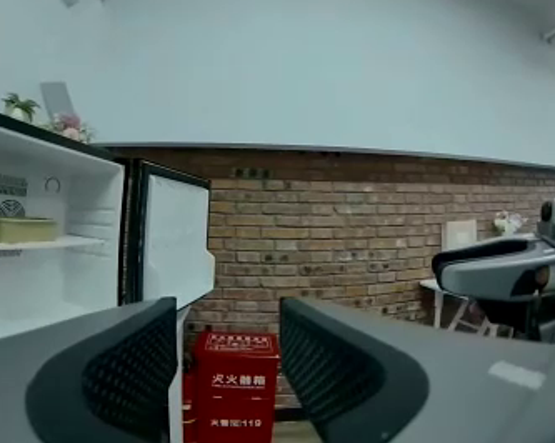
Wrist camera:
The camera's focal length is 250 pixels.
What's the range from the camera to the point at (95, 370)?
It's roughly 6.0 centimeters from the lens.
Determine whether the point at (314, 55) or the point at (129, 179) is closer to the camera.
The nearer one is the point at (129, 179).
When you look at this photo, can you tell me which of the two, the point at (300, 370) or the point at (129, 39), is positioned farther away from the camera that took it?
The point at (129, 39).
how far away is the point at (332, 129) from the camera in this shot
I'd estimate 110.5 centimeters.
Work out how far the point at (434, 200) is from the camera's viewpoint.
About 137.5 centimeters from the camera.
